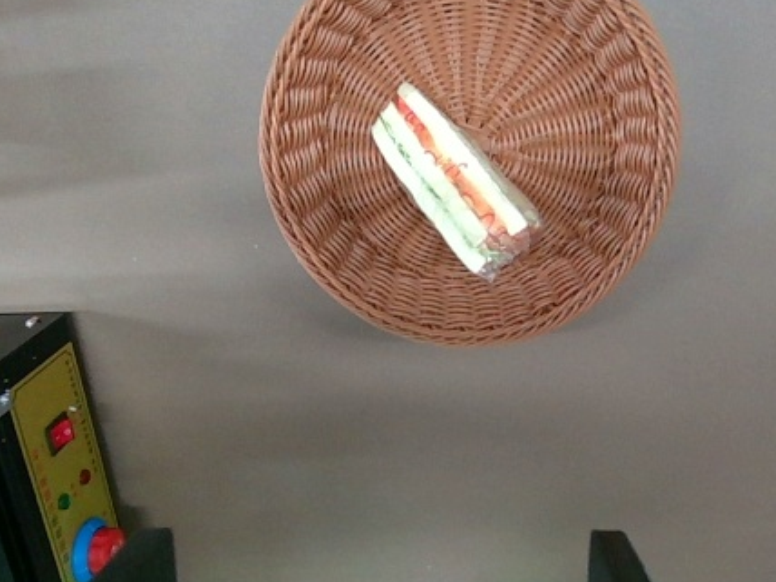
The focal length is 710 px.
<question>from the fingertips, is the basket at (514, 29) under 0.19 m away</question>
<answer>no</answer>
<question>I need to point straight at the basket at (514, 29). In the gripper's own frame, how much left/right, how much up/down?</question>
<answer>right 0.067 m, then up 0.198 m</answer>
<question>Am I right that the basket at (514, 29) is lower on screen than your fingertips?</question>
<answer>no</answer>
